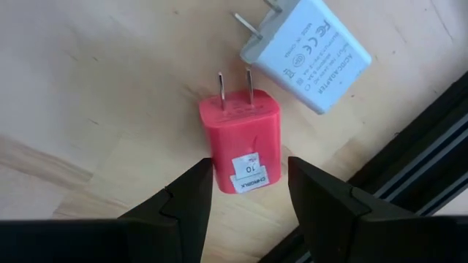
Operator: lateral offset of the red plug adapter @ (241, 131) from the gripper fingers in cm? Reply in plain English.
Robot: About 0.7 centimeters to the left.
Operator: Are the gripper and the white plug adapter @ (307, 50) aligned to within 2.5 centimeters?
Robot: No.
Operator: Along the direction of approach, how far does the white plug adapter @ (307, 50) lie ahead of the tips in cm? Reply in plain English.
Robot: 1.0 centimeters.
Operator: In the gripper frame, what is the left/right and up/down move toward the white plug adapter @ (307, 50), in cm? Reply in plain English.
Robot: The sideways and vertical offset from the gripper's axis to the white plug adapter @ (307, 50) is 2.1 centimeters to the right and 5.2 centimeters up.
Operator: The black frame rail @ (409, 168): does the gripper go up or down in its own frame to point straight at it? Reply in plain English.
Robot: For pointing at the black frame rail @ (409, 168), the required vertical shift in gripper coordinates is down.
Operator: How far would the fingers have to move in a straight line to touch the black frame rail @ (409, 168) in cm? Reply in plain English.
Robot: The fingertips are 11.7 centimeters from the black frame rail @ (409, 168).
